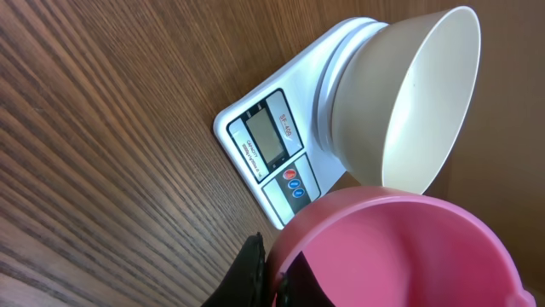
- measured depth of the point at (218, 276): 27.5 cm
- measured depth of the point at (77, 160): 16.4 cm
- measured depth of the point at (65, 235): 17.3 cm
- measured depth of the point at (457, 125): 28.3 cm
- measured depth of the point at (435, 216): 8.3 cm
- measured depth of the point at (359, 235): 9.8 cm
